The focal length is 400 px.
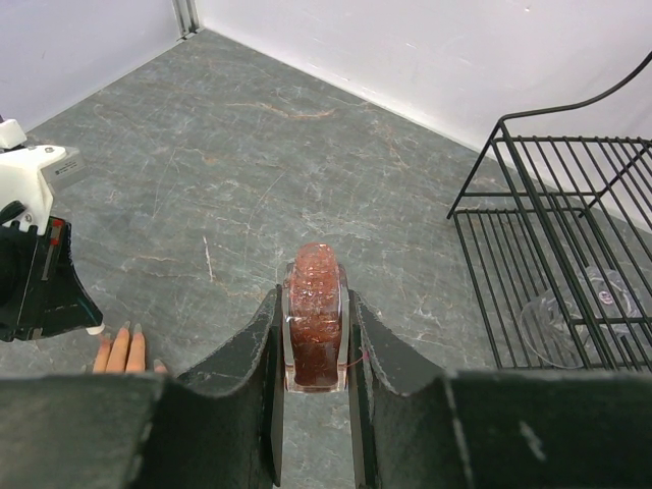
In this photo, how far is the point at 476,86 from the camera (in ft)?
1.939

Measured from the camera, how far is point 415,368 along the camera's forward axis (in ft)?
0.273

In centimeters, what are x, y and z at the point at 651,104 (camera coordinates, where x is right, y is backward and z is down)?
(40.4, -48.7, -17.4)

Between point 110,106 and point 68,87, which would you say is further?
point 68,87

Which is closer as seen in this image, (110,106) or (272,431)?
(272,431)

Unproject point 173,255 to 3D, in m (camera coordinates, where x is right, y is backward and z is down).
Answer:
(-0.186, -0.490, 0.012)

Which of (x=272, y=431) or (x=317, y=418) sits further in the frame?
(x=317, y=418)

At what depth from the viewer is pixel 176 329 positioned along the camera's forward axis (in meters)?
0.438

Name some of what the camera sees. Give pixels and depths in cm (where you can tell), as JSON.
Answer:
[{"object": "wire basket", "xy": [509, 213]}, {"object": "dark-red glittery bottle", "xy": [314, 328], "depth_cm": 11.5}]

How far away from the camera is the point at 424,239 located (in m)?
0.524

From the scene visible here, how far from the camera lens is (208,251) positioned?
49.7 cm

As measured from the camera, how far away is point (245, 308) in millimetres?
456

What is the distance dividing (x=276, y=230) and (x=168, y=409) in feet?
1.591

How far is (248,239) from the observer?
509mm

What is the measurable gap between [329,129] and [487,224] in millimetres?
280

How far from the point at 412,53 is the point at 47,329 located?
593 mm

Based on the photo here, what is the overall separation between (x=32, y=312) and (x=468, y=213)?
49.6cm

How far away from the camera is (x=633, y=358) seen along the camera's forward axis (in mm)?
426
